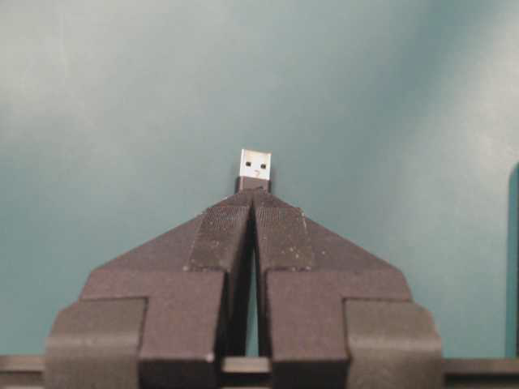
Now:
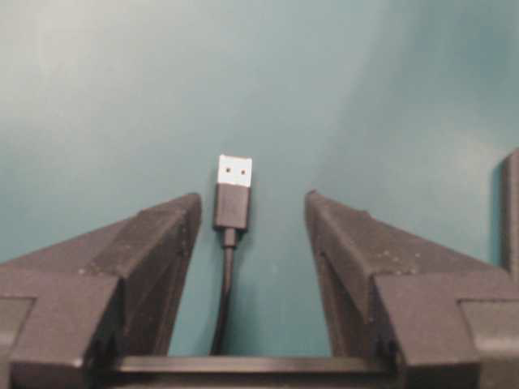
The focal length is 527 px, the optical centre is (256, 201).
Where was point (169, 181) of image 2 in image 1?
[191, 174]
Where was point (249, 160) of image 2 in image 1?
[269, 155]
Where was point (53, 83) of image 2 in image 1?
[77, 80]
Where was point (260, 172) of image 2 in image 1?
[281, 166]
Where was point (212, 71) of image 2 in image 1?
[232, 69]
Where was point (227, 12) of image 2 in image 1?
[246, 12]
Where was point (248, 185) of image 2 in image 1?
[268, 178]
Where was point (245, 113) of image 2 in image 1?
[264, 109]
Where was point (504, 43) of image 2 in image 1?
out of view
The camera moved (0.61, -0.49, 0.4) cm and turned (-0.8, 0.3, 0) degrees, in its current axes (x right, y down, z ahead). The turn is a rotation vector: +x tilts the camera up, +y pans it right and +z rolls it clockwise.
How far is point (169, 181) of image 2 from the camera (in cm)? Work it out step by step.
In image 1: (191, 174)
Lens distortion: small
Without the rotation = (191, 174) rotated by (0.8, -0.3, 0) degrees = (188, 167)
Disparity in x = 188 - 169 = 19 px
Pixels from centre = 188 - 256 = -68 px
Depth = (focal length * move right - pixels from centre * move ahead) / disparity = (527 * 0.61 - (-68) * 0.4) / 19 = (321.47 - (-27.2)) / 19 = 348.67 / 19 = 18.4 cm
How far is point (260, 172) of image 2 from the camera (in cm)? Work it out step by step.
In image 1: (281, 166)
Lens distortion: small
Without the rotation = (281, 166) rotated by (0.8, -0.3, 0) degrees = (278, 159)
Disparity in x = 278 - 260 = 18 px
Pixels from centre = 278 - 256 = 22 px
Depth = (focal length * move right - pixels from centre * move ahead) / disparity = (527 * 0.61 - 22 * 0.4) / 18 = (321.47 - 8.8) / 18 = 312.67 / 18 = 17.4 cm
